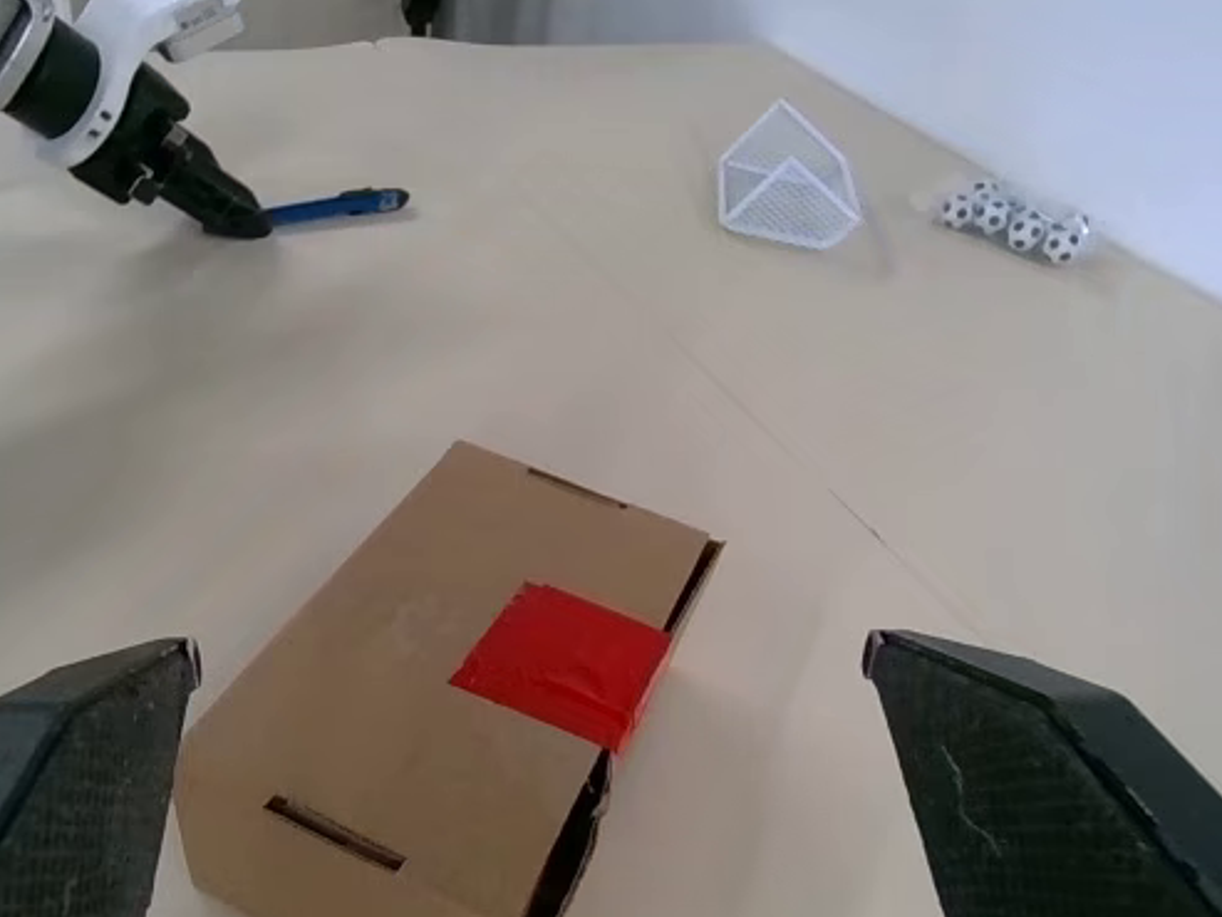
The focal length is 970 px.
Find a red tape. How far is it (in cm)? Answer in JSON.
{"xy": [561, 667], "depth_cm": 24.7}
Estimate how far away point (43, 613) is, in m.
0.319
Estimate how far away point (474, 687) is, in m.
0.241
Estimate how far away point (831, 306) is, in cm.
53.7
